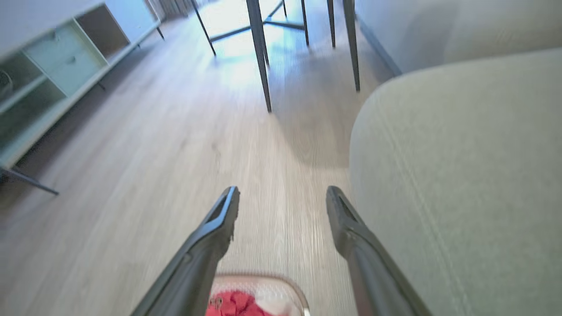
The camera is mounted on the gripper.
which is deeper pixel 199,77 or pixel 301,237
pixel 199,77
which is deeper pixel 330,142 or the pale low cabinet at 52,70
the pale low cabinet at 52,70
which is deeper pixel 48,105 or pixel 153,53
pixel 153,53
